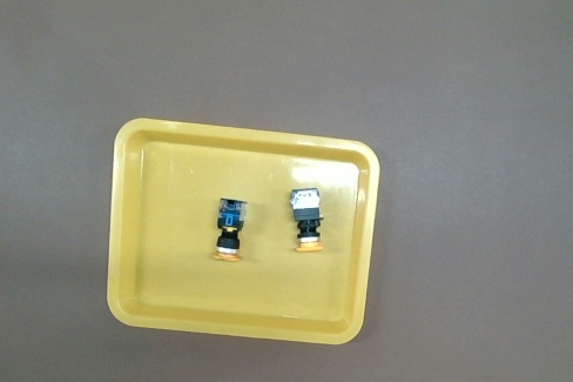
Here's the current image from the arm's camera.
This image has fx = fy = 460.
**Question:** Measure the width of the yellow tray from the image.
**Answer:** 32.8cm

